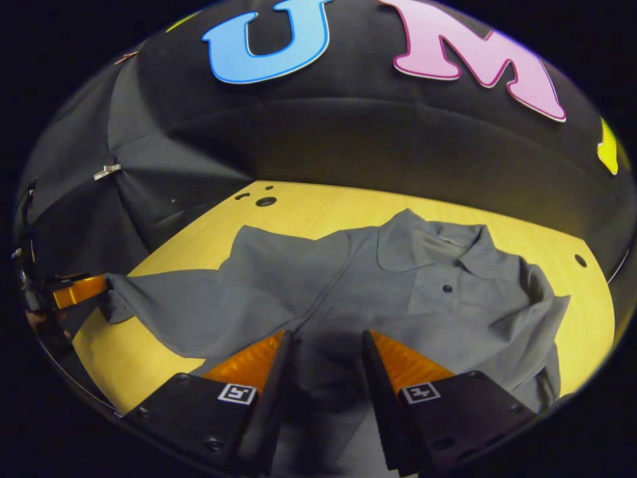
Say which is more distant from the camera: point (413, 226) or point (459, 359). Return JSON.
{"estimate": "point (413, 226)"}
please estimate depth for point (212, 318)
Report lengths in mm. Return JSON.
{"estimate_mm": 223}
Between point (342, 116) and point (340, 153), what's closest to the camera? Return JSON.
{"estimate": "point (342, 116)"}
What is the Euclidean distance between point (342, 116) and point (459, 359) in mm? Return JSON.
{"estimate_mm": 483}
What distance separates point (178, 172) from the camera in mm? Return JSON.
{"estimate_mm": 494}
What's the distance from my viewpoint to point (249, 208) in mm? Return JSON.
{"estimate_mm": 511}
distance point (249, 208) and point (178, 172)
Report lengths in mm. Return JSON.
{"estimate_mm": 268}
